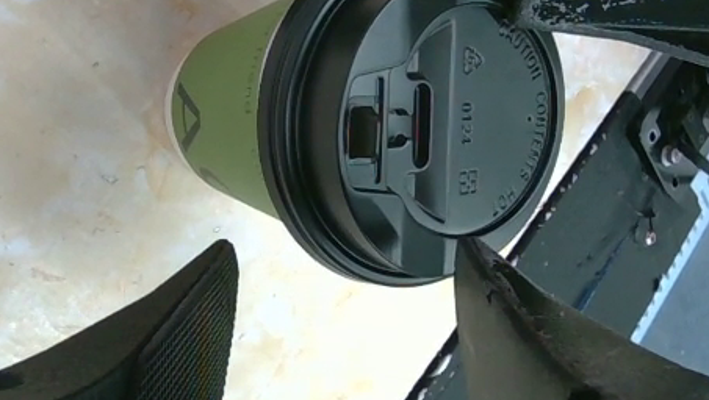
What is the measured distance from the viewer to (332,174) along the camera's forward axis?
0.152m

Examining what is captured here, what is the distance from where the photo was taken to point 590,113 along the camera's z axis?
39.6 centimetres

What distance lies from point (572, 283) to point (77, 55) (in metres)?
0.295

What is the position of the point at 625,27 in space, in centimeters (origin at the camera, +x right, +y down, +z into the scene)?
(6.6, -4.2, 16.3)

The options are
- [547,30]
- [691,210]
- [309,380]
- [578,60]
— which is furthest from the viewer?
[691,210]

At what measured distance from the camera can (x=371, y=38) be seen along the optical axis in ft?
0.490

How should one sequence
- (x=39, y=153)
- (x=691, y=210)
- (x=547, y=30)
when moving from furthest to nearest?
(x=691, y=210) → (x=39, y=153) → (x=547, y=30)

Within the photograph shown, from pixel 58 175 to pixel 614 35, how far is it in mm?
181

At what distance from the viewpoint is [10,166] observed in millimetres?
221

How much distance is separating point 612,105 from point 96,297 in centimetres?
31.2

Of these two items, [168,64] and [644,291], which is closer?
[168,64]

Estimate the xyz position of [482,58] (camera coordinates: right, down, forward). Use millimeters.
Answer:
(32, -36, 168)

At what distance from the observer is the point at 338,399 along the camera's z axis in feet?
1.022

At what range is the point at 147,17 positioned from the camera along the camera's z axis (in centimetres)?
24.1

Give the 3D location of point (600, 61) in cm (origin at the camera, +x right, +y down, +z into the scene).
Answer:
(14.5, -8.2, 39.6)

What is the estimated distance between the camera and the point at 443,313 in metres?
0.344

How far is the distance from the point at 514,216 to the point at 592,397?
0.389ft

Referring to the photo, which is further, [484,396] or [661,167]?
[661,167]

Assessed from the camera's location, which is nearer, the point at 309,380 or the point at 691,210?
the point at 309,380

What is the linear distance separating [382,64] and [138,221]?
134 millimetres

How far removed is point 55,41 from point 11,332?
0.325ft

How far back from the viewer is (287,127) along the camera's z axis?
0.153 meters

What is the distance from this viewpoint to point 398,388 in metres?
0.332
